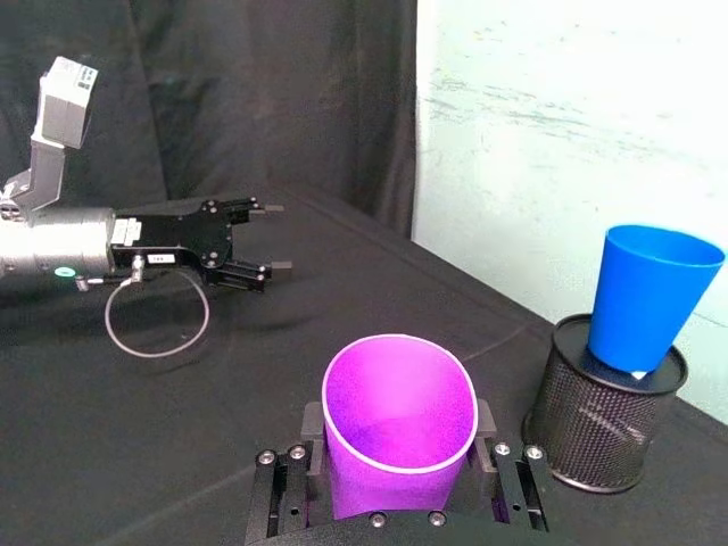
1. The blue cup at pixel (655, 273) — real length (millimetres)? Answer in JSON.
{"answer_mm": 93}
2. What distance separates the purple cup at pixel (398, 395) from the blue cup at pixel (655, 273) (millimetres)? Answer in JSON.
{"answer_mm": 172}
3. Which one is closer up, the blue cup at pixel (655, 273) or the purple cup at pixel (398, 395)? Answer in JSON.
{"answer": "purple cup"}
